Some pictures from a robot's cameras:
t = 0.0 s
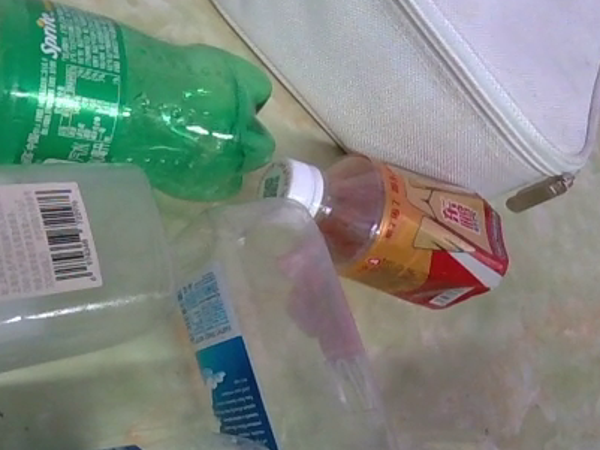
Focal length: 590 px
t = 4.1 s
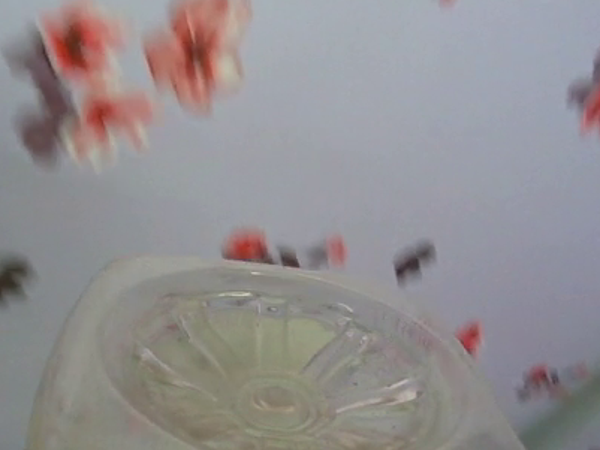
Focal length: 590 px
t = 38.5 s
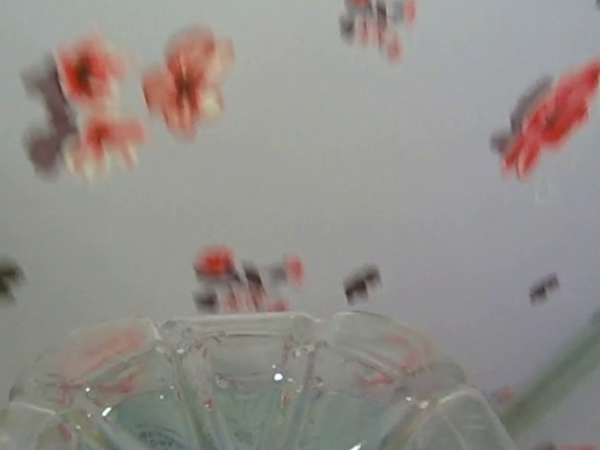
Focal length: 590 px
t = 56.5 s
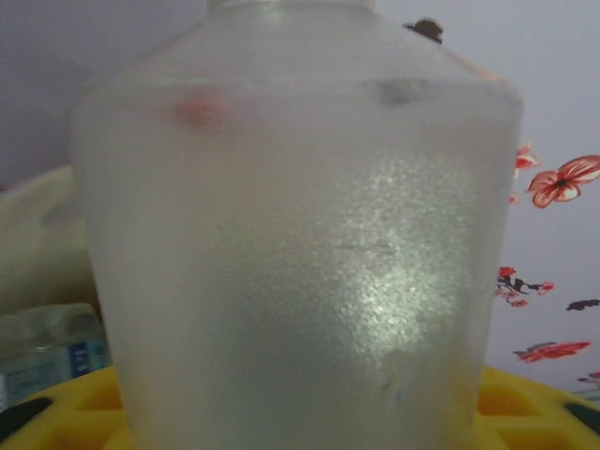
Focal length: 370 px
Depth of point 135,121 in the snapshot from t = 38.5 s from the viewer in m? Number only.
0.397
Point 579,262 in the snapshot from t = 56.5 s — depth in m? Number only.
0.441
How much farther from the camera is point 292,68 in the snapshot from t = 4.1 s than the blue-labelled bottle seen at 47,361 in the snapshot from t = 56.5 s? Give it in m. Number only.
0.194
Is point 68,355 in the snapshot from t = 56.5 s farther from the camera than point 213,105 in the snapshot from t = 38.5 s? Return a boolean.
false
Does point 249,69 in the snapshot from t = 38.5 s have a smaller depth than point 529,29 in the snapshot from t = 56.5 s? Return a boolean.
false
